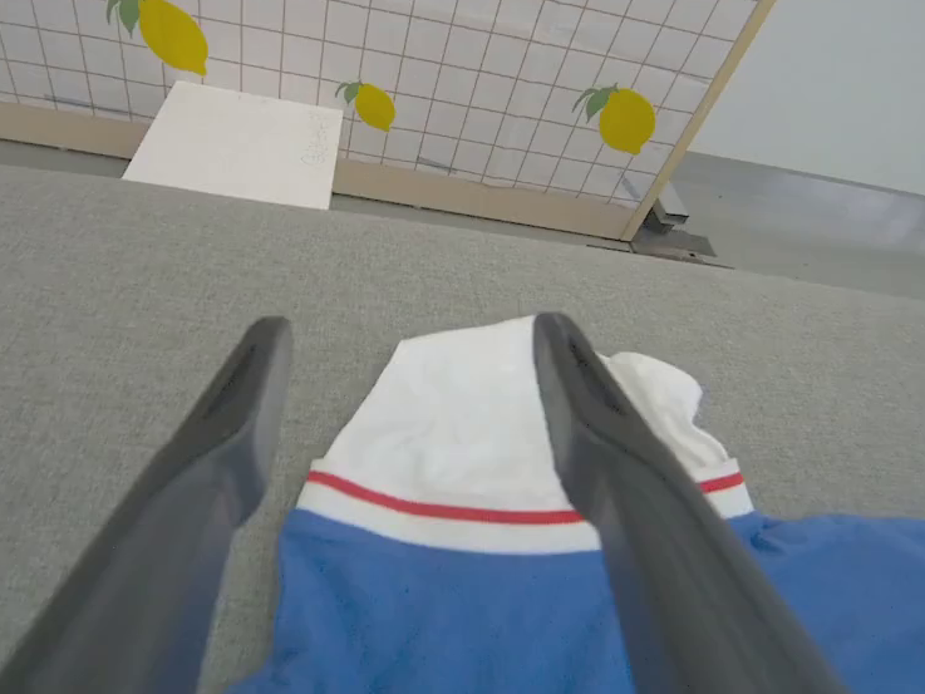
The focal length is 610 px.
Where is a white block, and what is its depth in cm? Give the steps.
Pixel: (241, 146)
Edge pixels: (148, 129), (335, 159)
Size in the image = sqrt((335 - 148)^2 + (159 - 129)^2) = 189 px
Actual size ≈ 22.6 cm
Distance from the camera = focal length * actual size / size in the image = 610 * 22.6 / 189 = 72.9 cm
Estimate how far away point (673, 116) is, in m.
0.82
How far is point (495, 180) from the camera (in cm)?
90.5
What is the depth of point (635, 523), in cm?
6.9
